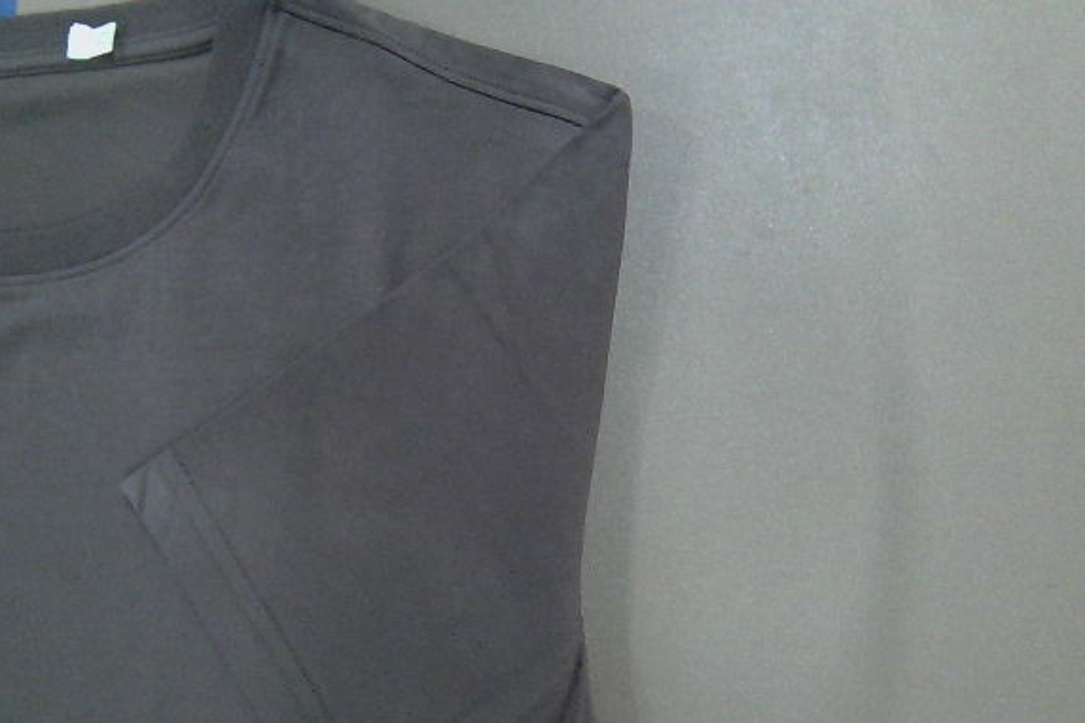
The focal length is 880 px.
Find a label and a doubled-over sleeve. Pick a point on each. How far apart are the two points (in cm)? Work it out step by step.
Label: at (89, 42), depth: about 31.9 cm
Doubled-over sleeve: at (368, 529), depth: about 29.2 cm
Offset in the image plane: about 20.5 cm
Depth offset = 31.9 - 29.2 = 2.7 cm
Total distance = sqrt(offset in the image plane^2 + depth offset^2) = sqrt(20.5^2 + 2.7^2) = 20.7 cm
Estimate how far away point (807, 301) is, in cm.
27.6
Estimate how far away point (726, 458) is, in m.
0.276
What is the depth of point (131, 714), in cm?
30.1
